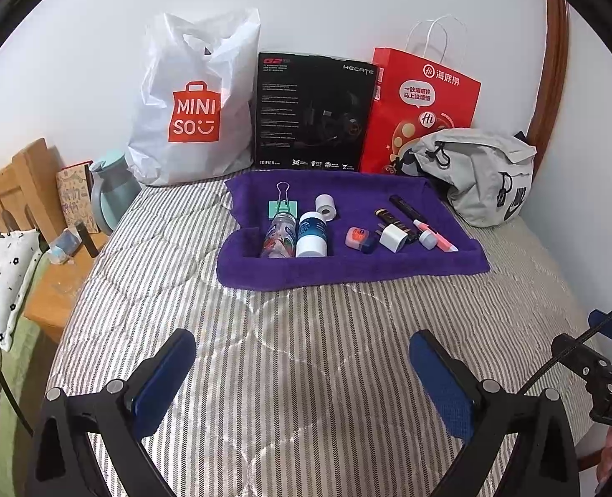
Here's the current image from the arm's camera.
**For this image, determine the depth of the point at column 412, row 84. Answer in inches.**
roughly 14 in

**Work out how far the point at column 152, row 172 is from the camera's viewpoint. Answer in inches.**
roughly 15 in

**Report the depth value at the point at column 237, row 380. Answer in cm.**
roughly 20 cm

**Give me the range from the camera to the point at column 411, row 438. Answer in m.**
roughly 0.17 m

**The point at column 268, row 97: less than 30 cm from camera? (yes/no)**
no

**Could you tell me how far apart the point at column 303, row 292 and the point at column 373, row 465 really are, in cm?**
roughly 20 cm

